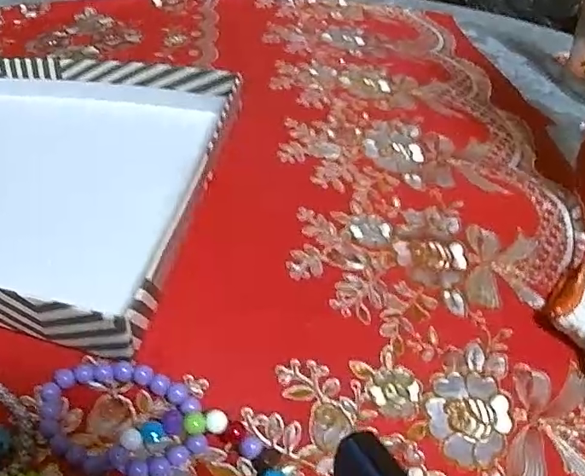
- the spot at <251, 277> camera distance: 28 cm
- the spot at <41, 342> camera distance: 23 cm
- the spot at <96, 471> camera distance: 18 cm
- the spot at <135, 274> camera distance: 26 cm
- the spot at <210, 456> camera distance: 20 cm
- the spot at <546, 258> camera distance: 32 cm
